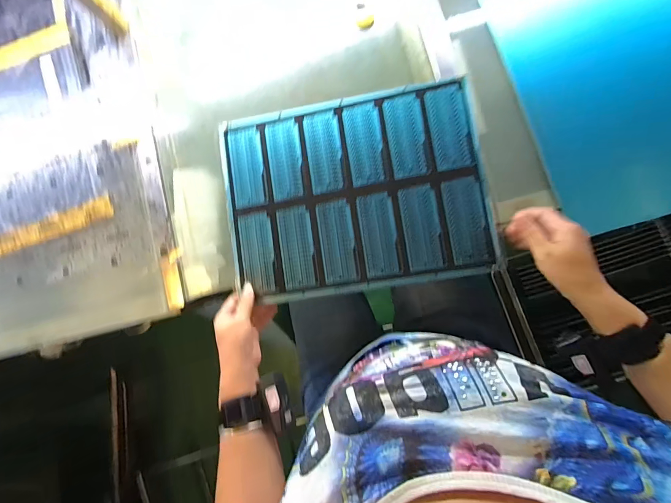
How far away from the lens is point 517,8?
81.9 centimetres

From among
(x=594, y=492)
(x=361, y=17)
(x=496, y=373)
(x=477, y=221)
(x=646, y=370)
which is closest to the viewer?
(x=594, y=492)

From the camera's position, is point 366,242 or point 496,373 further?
point 366,242

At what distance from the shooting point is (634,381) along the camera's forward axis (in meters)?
0.404

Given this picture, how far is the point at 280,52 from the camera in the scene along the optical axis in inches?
24.20

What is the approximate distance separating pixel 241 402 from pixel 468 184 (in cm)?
43.7

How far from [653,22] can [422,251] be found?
0.577m

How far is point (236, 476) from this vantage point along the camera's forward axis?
1.388 feet

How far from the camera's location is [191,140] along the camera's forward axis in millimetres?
598

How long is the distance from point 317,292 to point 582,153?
2.763ft

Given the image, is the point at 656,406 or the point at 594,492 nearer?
the point at 594,492

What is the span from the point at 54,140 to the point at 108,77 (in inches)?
5.50

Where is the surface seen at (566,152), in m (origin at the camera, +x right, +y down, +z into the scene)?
(0.641, -0.276, 0.987)

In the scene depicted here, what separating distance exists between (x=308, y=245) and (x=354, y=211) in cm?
8.8

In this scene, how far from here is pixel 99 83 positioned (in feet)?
2.010

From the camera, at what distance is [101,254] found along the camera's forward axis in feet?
1.939

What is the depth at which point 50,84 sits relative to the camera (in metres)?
0.613

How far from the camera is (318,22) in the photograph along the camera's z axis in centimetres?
60.8

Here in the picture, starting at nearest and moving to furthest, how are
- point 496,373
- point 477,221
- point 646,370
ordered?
point 496,373
point 646,370
point 477,221

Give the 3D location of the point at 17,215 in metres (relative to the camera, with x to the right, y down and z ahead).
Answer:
(-0.549, -0.063, 0.614)

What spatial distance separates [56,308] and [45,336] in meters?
0.049

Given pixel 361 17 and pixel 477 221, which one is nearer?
pixel 477 221

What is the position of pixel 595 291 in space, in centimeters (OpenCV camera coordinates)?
(29.1, 4.4, 39.7)
